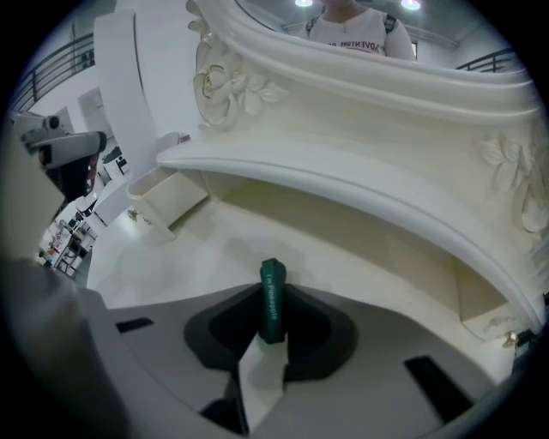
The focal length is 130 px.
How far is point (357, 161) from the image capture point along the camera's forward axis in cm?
8.1

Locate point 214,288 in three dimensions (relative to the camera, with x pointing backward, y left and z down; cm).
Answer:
(-11.1, 6.0, 6.7)

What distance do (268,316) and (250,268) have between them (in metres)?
0.048

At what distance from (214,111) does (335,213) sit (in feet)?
0.947

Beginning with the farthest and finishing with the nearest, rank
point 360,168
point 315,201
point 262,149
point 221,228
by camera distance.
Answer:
point 315,201 > point 221,228 > point 262,149 > point 360,168

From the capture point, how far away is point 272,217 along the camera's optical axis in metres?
0.174

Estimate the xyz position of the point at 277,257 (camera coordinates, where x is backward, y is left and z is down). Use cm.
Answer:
(-13.1, -0.2, 3.9)

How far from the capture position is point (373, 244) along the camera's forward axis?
13.0 cm

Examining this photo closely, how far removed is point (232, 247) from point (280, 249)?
0.055m

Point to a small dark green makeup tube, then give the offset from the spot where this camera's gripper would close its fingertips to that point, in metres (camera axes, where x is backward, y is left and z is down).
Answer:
(270, 297), offset (0.010, -0.003, 0.010)

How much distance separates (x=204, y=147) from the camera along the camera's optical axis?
145mm

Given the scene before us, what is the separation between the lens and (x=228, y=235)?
0.515ft

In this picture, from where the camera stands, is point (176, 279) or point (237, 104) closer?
point (176, 279)

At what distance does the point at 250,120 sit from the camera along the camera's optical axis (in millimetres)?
180

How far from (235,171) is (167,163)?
0.143 m

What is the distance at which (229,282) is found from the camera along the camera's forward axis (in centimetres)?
11.5

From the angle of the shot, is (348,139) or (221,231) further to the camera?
(221,231)

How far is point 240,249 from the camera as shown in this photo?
0.464 ft
